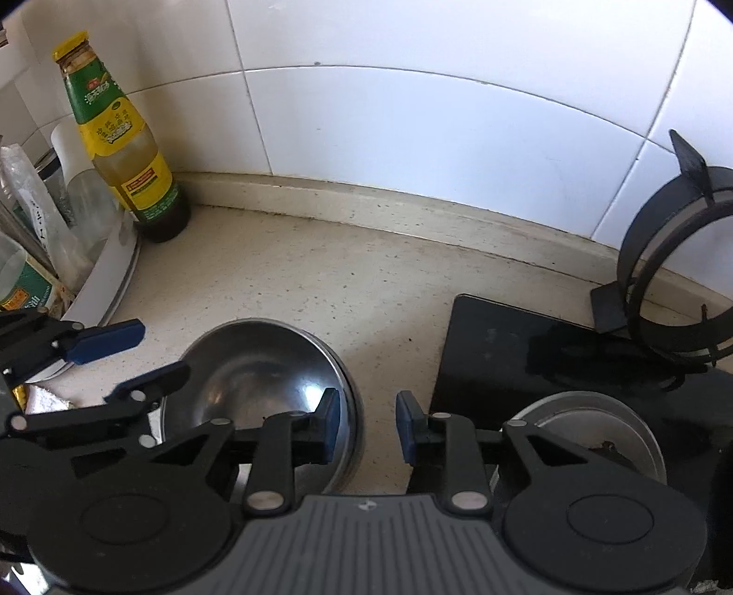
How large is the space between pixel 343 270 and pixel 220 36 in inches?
9.69

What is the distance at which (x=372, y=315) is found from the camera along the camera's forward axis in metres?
0.299

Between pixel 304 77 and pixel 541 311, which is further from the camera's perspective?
pixel 541 311

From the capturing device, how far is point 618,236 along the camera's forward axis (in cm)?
26.5

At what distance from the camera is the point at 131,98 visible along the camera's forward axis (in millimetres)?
271

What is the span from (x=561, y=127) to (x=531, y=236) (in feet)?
0.363

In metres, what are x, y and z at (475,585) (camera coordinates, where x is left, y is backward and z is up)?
(-0.015, -0.034, -0.040)

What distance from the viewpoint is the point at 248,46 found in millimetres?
215

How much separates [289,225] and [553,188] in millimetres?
262

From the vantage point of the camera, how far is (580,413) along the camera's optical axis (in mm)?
229

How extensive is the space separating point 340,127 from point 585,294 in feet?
0.919

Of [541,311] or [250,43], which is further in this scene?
[541,311]

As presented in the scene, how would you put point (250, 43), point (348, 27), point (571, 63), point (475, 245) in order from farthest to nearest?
point (475, 245), point (250, 43), point (348, 27), point (571, 63)

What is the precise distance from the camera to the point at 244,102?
0.266 metres

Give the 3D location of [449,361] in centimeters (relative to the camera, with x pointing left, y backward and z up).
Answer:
(-6.6, -26.8, -5.1)

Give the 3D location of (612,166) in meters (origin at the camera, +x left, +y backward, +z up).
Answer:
(-0.196, -0.213, 0.109)

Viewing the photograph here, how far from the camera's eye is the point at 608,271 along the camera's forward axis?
286 mm

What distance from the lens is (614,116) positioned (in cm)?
17.9

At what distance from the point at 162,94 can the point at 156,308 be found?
0.225 metres

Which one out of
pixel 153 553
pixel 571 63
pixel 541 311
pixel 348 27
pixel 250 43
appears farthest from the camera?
pixel 541 311

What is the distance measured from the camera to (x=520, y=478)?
2.56 inches

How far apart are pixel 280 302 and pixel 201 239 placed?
0.137 metres
